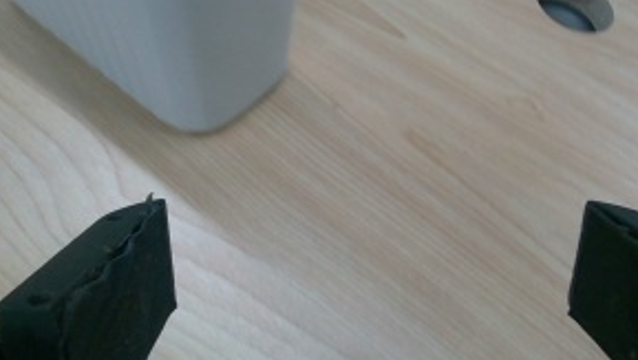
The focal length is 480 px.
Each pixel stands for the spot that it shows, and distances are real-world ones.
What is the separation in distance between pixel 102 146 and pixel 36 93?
0.138 ft

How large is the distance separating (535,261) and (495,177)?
0.042 meters

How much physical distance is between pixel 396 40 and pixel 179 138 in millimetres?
125

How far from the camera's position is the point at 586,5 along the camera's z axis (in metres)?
0.301

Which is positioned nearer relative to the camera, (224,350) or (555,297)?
(224,350)

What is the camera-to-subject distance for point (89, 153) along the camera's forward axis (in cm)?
20.4

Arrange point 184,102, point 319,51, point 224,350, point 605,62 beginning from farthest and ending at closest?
point 605,62
point 319,51
point 184,102
point 224,350

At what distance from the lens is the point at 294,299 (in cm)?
18.2

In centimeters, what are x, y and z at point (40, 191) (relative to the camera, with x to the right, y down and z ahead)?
(-11.1, 0.5, 19.3)

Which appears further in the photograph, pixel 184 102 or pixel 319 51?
pixel 319 51

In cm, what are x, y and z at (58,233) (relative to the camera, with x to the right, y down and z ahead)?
(-10.0, 2.0, 18.5)

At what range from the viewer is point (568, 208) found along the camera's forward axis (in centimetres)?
21.8

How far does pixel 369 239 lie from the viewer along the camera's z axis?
0.652 feet

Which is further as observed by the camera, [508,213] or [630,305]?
[508,213]

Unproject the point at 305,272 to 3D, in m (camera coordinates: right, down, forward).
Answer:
(-0.005, 0.037, 0.188)

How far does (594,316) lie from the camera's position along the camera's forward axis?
0.087 meters

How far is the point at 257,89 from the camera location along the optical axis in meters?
0.217

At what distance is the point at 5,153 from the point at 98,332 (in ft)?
0.542

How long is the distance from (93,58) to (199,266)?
4.13 inches

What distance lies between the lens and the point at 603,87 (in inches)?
10.24

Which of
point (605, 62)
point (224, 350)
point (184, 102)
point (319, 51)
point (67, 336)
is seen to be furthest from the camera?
point (605, 62)

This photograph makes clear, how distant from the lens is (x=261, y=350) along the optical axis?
172 mm

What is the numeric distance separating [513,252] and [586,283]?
0.120 meters
